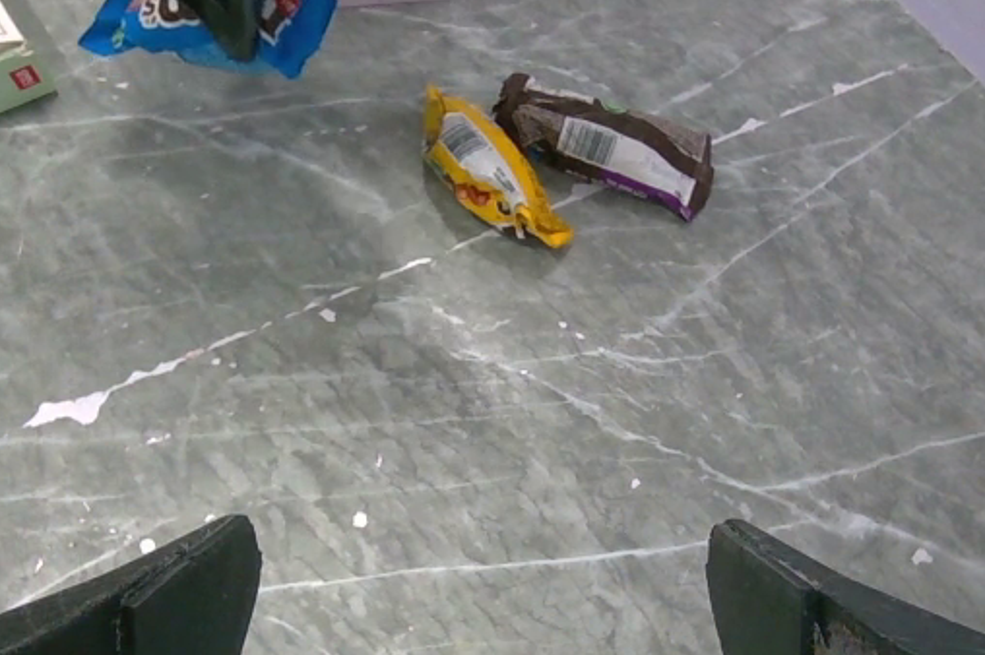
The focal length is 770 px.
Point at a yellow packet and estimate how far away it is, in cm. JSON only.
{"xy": [493, 183], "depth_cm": 39.0}
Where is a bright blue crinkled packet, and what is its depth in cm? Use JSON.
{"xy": [140, 14], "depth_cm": 37.7}
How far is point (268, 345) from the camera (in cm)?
38.5
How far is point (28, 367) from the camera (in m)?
0.372
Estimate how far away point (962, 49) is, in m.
0.500
